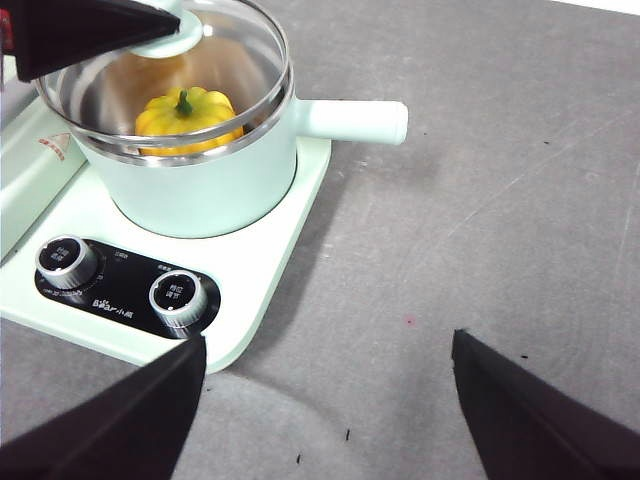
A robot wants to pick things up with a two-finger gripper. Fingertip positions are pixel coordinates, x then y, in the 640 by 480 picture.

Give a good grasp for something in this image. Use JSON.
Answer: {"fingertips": [[140, 310], [221, 294]]}

